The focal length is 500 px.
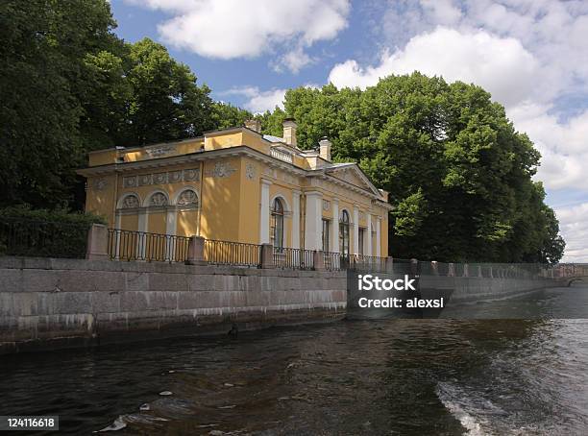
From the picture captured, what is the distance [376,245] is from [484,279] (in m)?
9.28

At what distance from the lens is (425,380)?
27.2ft

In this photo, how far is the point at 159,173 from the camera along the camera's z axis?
66.1 ft

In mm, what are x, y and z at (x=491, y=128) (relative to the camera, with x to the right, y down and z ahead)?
(12489, -5682, 31328)

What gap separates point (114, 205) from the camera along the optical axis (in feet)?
69.6

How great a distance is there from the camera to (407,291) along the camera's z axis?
81.8 feet

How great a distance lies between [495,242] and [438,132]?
810cm

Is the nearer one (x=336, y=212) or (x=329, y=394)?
(x=329, y=394)

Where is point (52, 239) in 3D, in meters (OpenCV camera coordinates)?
(-5.05, 0.45, 10.34)

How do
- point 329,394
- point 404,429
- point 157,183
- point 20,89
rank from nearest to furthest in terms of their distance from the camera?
1. point 404,429
2. point 329,394
3. point 20,89
4. point 157,183

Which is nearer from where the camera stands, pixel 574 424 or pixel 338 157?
pixel 574 424

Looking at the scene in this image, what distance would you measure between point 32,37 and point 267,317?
9.74 meters

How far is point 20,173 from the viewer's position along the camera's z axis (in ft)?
51.9

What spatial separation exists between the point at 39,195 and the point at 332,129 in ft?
64.2

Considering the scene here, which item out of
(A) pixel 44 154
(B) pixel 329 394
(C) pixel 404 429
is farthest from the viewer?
(A) pixel 44 154

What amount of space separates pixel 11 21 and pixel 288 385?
29.7 ft

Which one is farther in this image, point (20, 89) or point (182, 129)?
point (182, 129)

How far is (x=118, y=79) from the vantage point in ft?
67.4

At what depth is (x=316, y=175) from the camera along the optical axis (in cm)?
2194

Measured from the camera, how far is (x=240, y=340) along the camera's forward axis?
1250 cm

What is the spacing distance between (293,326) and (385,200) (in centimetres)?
1540

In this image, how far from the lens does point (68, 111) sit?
14.0 metres

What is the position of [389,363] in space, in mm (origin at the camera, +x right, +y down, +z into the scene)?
(1897, 2888, 9828)
